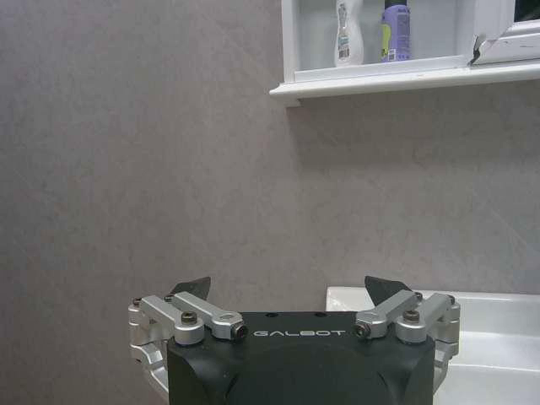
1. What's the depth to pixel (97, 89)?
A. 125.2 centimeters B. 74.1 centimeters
B. 74.1 centimeters
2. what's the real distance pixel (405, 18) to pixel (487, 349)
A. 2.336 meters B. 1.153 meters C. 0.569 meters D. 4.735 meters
C. 0.569 meters
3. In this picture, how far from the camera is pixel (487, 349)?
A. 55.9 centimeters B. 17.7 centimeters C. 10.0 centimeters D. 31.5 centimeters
A. 55.9 centimeters
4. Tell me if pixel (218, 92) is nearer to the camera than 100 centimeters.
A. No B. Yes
B. Yes
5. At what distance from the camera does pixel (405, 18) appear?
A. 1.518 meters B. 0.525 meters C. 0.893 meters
B. 0.525 meters
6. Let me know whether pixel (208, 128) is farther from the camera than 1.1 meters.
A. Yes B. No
B. No
